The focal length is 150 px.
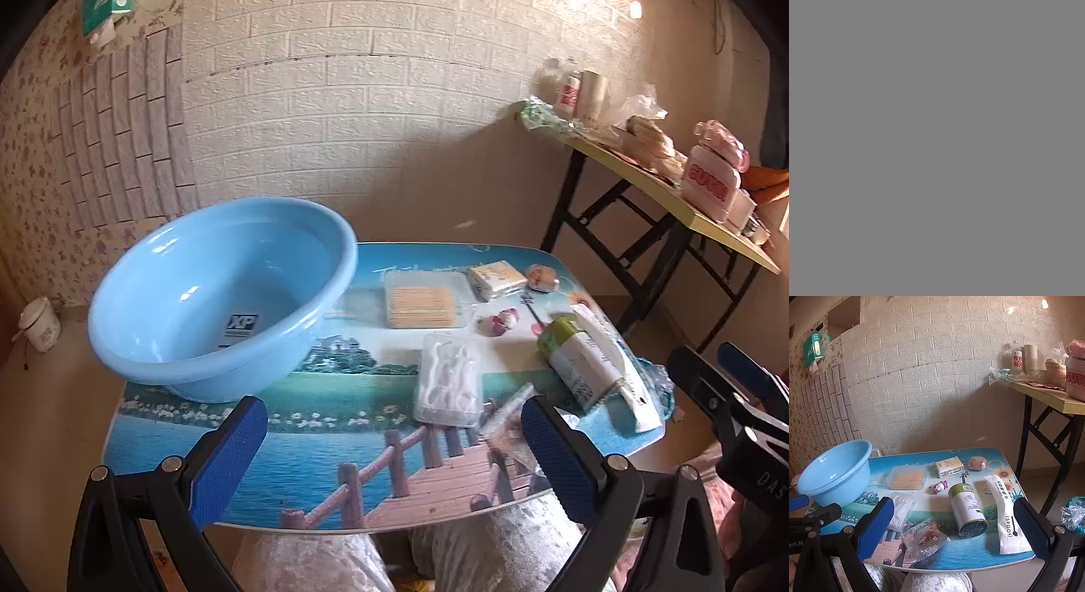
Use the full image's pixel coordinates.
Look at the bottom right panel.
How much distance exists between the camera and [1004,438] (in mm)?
867

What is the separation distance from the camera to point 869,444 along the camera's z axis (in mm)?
369

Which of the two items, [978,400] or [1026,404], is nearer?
[1026,404]

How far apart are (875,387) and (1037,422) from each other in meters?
0.904

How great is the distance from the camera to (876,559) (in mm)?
178

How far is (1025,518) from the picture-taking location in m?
0.074

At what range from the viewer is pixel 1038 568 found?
0.413 meters

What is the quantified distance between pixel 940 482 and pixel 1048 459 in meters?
1.029

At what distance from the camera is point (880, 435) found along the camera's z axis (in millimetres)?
951

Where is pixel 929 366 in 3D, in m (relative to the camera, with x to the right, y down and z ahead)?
(-0.049, -0.414, 0.725)

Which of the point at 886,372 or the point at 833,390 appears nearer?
the point at 886,372

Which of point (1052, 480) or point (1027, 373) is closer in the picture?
point (1027, 373)

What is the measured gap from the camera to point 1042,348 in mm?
561

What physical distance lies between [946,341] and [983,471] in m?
0.679

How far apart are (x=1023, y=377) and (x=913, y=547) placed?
598 millimetres

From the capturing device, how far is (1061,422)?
749mm

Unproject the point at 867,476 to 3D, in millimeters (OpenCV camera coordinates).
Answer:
(-183, 81, 353)
